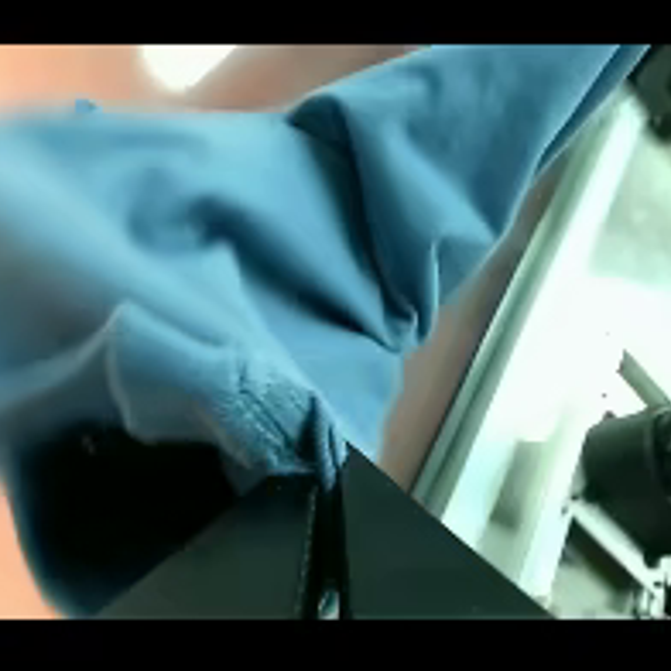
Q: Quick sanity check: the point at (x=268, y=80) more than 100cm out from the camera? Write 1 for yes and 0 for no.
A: 0
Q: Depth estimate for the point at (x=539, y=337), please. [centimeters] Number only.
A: 84.4
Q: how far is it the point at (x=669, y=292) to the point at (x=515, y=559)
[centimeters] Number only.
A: 49.1
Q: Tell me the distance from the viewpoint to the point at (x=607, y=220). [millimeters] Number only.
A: 1008
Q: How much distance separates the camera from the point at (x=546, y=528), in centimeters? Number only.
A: 73.4
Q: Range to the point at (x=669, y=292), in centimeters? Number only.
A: 104.7
